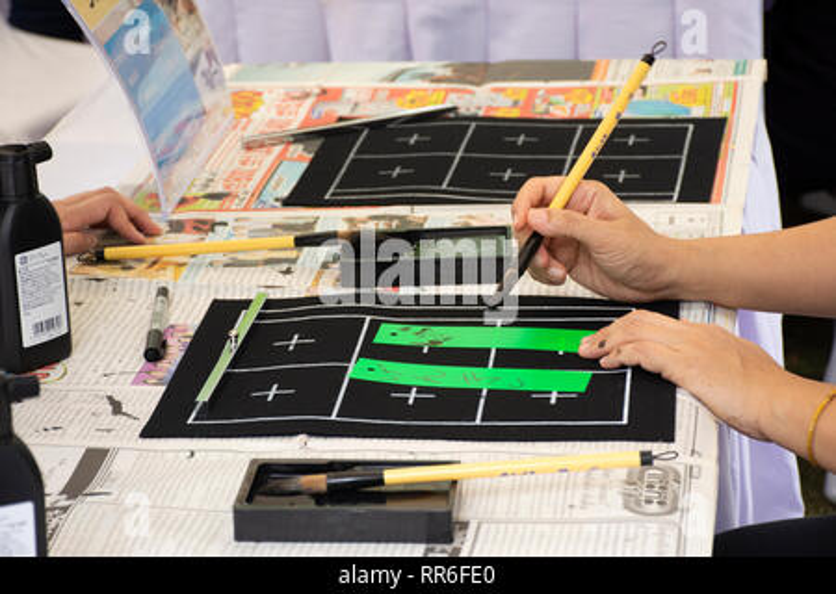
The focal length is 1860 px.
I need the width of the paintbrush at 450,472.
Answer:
around 0.01 m
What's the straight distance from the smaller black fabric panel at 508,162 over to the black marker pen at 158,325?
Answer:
around 0.43 m
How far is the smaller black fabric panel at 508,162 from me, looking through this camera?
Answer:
around 1.72 m
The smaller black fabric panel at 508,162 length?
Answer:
around 0.38 m
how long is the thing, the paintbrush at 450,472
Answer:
around 0.26 m
